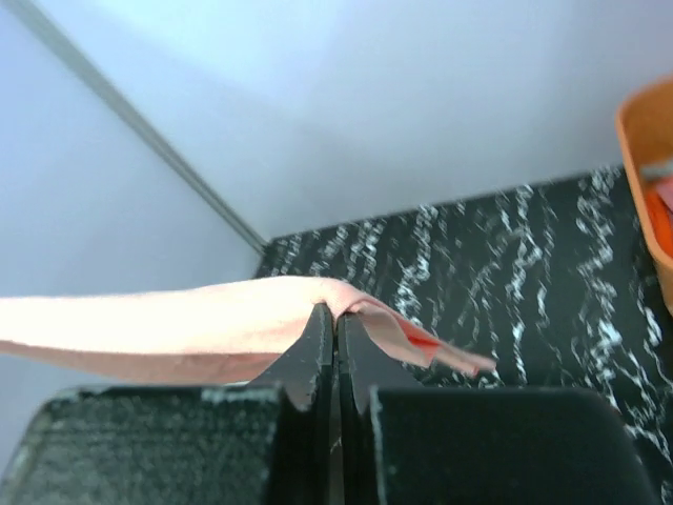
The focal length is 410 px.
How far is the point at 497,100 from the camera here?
2.392 feet

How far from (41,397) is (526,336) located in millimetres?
880

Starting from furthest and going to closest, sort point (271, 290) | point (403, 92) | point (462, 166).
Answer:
point (462, 166)
point (403, 92)
point (271, 290)

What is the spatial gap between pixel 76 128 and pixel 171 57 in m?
0.26

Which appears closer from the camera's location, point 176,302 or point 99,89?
point 176,302

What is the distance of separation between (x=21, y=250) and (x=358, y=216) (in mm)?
724

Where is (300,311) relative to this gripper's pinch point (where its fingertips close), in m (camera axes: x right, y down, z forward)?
(-0.014, 0.002, 0.008)

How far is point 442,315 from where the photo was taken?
2.496 ft

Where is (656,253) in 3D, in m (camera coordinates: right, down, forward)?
(0.354, -0.005, 0.457)

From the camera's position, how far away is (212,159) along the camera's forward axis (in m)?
1.04

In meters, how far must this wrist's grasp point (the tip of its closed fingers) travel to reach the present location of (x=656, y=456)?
0.54

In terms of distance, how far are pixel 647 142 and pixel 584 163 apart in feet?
0.45

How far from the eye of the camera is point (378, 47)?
0.71 meters

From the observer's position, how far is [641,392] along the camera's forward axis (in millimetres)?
525

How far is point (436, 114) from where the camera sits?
783mm

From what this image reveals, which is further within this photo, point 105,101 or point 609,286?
point 105,101

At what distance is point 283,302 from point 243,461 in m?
0.13

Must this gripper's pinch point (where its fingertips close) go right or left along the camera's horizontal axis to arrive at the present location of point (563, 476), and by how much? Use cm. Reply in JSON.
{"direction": "right", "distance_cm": 1.8}

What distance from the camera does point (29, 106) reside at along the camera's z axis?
0.80 meters

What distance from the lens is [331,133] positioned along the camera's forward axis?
2.895ft

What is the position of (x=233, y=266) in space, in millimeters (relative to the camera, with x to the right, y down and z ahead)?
(-307, 28, 1187)

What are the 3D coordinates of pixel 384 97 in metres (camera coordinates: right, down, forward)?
(0.083, -0.304, 0.781)

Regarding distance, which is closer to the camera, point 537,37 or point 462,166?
point 537,37

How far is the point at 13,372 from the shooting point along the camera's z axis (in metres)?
0.74

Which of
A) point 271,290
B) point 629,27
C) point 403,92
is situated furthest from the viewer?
point 403,92

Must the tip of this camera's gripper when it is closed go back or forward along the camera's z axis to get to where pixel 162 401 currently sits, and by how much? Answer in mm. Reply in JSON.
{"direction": "back", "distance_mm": 116}

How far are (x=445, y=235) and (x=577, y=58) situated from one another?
15.39 inches
